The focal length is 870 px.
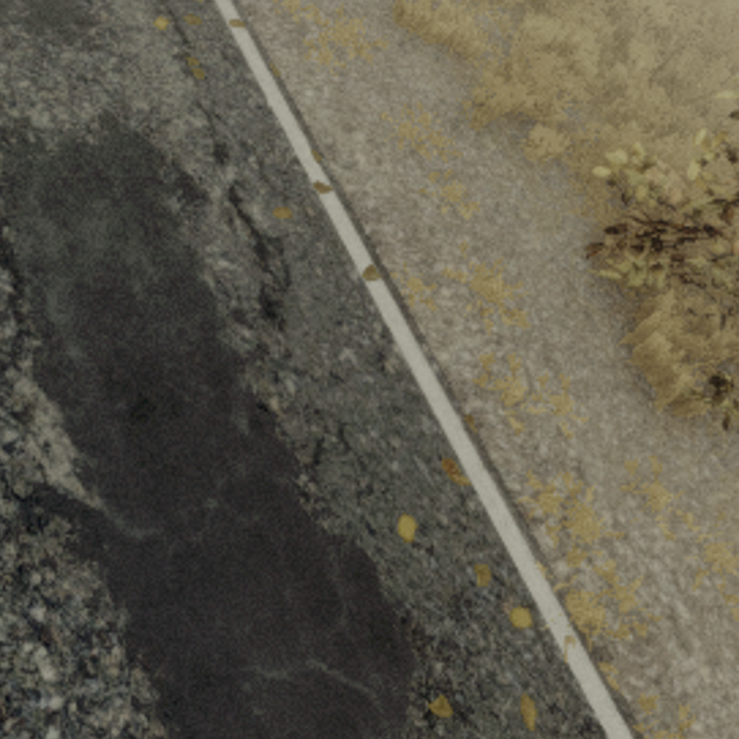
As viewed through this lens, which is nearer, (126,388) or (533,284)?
(126,388)

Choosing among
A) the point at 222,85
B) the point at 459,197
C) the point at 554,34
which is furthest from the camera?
the point at 554,34

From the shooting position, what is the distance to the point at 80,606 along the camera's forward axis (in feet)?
14.0

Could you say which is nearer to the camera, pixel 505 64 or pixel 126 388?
pixel 126 388

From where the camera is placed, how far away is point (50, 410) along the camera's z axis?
4595 mm

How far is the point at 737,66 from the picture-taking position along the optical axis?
33.3ft

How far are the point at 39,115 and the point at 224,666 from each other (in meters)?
3.51

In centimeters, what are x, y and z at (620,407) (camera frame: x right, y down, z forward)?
(180, 20, 700)

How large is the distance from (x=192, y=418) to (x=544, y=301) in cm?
332

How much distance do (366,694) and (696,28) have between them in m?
8.51

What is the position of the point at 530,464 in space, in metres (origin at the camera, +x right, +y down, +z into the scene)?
(1.02, 0.57, 6.30)

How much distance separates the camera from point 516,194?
25.2 feet

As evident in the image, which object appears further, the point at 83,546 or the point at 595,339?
the point at 595,339

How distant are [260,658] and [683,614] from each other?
304cm

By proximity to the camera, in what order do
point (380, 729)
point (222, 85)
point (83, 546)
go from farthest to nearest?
point (222, 85) → point (380, 729) → point (83, 546)

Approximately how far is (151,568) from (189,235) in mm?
2120

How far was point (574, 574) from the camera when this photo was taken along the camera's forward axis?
6.05 metres

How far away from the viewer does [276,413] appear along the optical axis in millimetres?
5311

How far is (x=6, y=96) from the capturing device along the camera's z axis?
5333 millimetres

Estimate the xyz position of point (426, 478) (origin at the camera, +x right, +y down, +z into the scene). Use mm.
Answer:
(307, 606, 5663)

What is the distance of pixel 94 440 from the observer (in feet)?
15.2

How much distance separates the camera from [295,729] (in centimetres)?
457

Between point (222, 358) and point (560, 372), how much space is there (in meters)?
2.78
